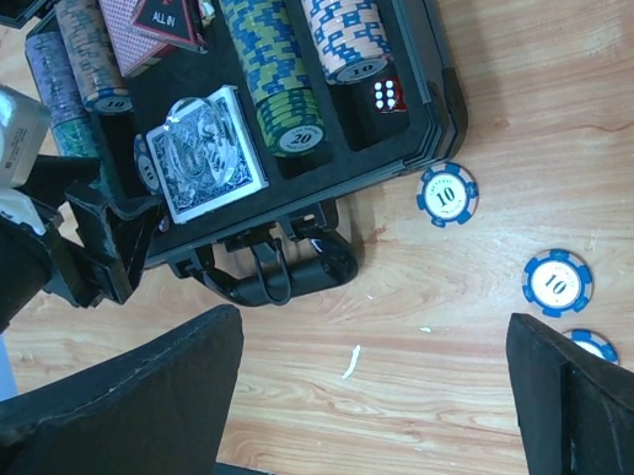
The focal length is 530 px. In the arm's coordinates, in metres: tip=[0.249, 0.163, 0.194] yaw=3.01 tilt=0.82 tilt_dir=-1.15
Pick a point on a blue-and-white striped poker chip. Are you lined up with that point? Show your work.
Blue-and-white striped poker chip: at (559, 276)
Where the gripper would land if it went straight down: (539, 228)
Offset right in the picture ≈ 0.013 m
Offset up in the picture ≈ -0.027 m
Picture right, in the arm's axes = (cos(yaw), sin(yaw)) = (cos(3.01), sin(3.01)) = (-0.991, 0.131)
Picture up, in the arm's axes = (-sin(yaw), cos(yaw)) = (-0.131, -0.991)
Move = offset right × picture right + offset up × picture up = 0.013 × (-0.991, 0.131) + (-0.027) × (-0.131, -0.991) = (-0.009, 0.028) m
New position = tip + move = (0.249, 0.163) + (-0.009, 0.028) = (0.240, 0.191) m
Distance to move = √((-0.009)² + 0.028²) = 0.029 m
Lined up (within 0.02 m)? 0.029 ≥ 0.02, so no
